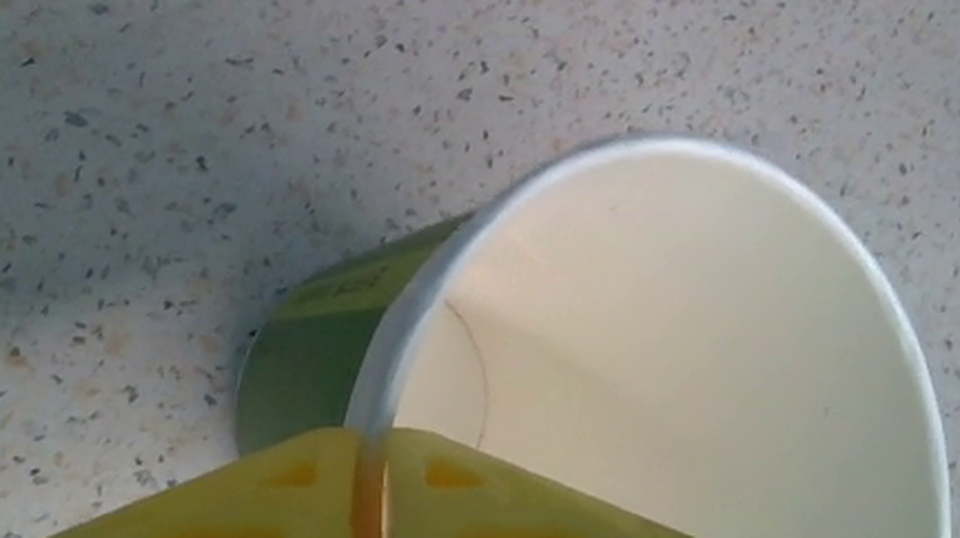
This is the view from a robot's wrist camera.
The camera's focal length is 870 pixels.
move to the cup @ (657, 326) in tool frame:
right: 49 mm, then down: 20 mm, then forward: 52 mm
